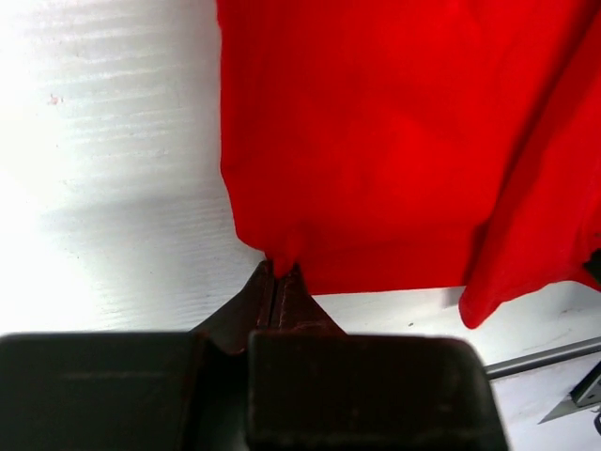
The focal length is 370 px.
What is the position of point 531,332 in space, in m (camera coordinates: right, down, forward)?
(0.153, 0.066, 0.234)

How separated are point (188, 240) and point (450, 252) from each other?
0.113 metres

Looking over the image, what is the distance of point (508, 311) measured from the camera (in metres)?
0.213

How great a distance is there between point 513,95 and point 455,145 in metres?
0.025

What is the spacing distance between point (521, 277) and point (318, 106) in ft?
0.446

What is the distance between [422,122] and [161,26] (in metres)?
0.085

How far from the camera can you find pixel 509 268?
6.64 inches

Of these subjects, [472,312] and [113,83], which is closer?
[113,83]

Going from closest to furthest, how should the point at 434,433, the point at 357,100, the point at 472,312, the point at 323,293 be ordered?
1. the point at 434,433
2. the point at 357,100
3. the point at 323,293
4. the point at 472,312

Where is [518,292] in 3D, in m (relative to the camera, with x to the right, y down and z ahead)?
(0.116, 0.033, 0.187)

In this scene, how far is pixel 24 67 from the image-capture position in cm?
9.2

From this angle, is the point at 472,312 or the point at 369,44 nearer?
the point at 369,44

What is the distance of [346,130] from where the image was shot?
11.9cm

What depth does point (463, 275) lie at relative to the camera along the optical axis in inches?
6.87

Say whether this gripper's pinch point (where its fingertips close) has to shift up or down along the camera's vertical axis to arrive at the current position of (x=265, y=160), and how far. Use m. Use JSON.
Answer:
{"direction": "up", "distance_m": 0.039}

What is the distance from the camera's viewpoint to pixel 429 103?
4.77 inches

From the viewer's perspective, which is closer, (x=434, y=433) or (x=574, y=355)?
(x=434, y=433)

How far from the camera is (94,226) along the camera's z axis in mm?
122

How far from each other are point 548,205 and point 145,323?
0.177 metres

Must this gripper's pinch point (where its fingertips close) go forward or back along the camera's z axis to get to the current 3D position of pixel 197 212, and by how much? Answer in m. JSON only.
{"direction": "back", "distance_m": 0.022}

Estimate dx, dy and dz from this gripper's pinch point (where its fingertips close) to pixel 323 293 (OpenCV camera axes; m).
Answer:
(0.018, 0.011, 0.011)

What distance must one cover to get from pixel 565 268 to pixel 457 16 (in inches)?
5.74

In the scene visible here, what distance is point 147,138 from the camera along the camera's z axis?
0.358 feet

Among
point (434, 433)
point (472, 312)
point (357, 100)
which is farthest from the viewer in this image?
point (472, 312)

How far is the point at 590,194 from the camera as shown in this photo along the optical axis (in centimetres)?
15.9

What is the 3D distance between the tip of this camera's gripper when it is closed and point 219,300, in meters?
0.030

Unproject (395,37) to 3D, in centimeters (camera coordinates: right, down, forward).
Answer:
(2.9, -5.5, 10.5)
